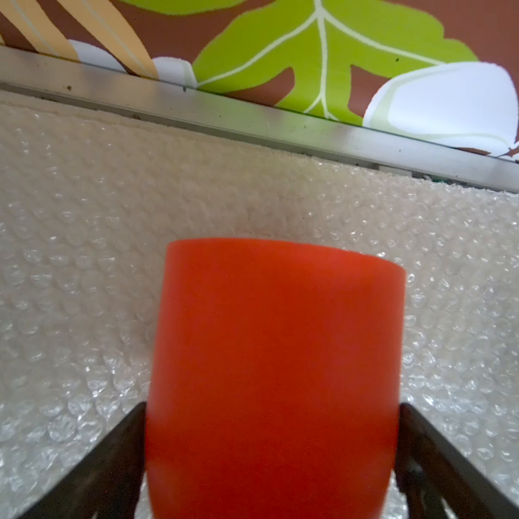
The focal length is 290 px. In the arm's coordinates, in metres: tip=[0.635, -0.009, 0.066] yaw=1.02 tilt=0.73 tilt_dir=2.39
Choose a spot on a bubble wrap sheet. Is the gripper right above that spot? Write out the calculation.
Bubble wrap sheet: at (23, 211)
Going straight down, the gripper lands at: (258, 393)
Error right in the picture: about -0.110 m
Error up in the picture: about 0.077 m
Picture right, in the arm's axes = (cos(yaw), sin(yaw)) = (cos(1.02), sin(1.02)) = (0.523, 0.852)
Picture up, in the arm's axes = (-sin(yaw), cos(yaw)) = (-0.852, 0.523)
Move = error right * picture right + error up * picture up = -0.110 * (0.523, 0.852) + 0.077 * (-0.852, 0.523) = (-0.123, -0.053) m
New position = tip + move = (0.635, -0.009) + (-0.123, -0.053) = (0.512, -0.062) m
Length of the move = sqrt((-0.123)^2 + (-0.053)^2) = 0.134 m
Lined up (within 0.02 m)? 0.134 >= 0.02, so no
